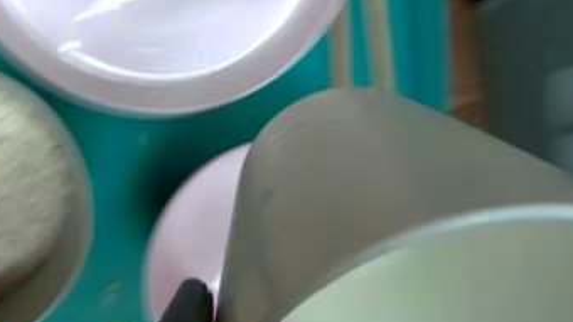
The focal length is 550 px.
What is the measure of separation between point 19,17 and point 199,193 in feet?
0.359

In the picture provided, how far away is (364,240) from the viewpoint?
2.88 inches

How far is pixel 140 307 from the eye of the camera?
275mm

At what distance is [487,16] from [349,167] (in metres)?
0.241

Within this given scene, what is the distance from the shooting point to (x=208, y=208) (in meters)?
0.240

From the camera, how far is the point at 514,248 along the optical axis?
0.126 m

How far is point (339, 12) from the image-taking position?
0.279 meters

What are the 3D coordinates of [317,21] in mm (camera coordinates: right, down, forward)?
(14, -68, 263)

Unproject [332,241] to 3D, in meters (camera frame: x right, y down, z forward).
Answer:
(0.006, 0.011, 0.077)

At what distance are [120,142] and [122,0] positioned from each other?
6.7cm

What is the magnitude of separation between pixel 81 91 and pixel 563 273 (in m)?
0.189

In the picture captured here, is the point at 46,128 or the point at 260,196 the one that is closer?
the point at 260,196

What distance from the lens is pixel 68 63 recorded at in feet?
0.763

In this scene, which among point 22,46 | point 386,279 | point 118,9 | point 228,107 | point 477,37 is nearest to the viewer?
point 386,279

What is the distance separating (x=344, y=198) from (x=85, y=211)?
16.7cm

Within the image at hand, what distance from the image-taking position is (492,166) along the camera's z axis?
0.090 meters

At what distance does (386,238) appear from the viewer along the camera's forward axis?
7.1cm

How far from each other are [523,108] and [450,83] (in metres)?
0.039

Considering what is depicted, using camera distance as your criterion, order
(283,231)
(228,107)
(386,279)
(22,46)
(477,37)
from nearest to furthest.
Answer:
(283,231) → (386,279) → (22,46) → (228,107) → (477,37)

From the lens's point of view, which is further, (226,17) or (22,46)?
(226,17)

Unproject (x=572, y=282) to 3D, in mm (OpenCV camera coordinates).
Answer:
(56, 24, 118)

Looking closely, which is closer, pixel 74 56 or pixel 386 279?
pixel 386 279

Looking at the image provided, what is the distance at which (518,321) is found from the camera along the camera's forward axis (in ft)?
0.415
